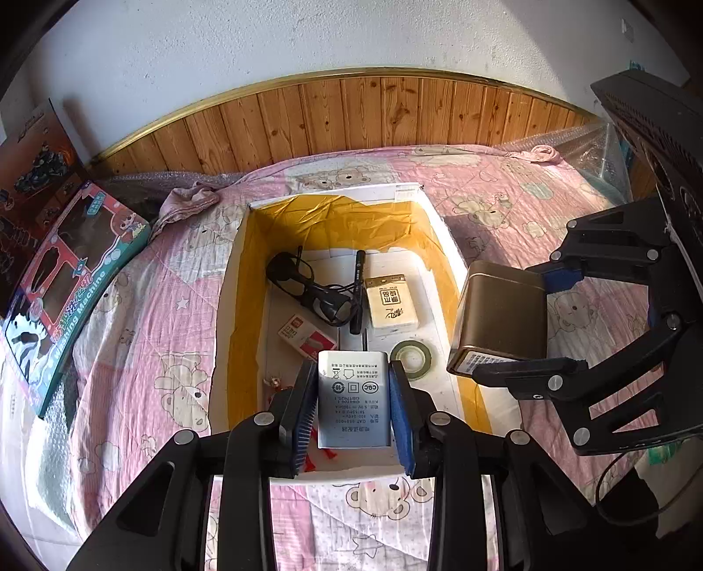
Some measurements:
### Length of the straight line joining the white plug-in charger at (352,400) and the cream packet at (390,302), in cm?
Somewhere around 23 cm.

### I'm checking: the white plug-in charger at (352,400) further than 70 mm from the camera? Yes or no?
yes

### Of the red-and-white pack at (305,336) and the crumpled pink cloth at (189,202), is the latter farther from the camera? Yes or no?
yes

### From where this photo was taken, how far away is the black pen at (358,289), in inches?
It's roughly 14 in from the lens.

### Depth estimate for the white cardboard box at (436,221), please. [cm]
Somewhere near 28 cm.

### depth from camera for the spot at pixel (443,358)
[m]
It's about 0.31 m away.

